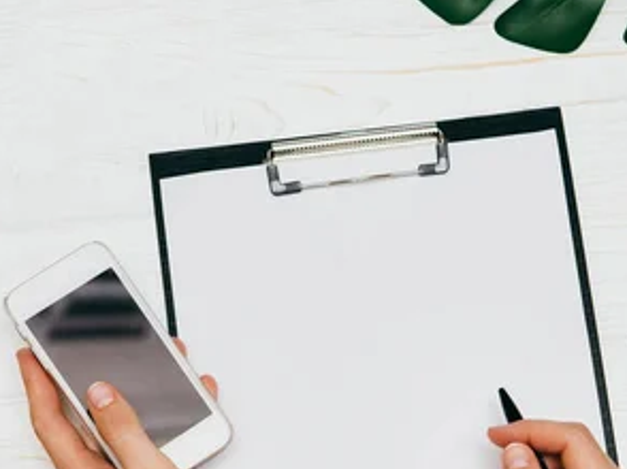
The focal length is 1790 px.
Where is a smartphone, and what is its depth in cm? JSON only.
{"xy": [116, 352], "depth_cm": 92.4}
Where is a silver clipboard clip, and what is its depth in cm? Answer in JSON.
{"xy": [357, 148], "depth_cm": 96.0}
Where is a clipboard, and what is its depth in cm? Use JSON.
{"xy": [387, 397], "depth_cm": 94.3}
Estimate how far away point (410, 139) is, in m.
0.959
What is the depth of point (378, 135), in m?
0.954
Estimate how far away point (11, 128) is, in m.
0.971
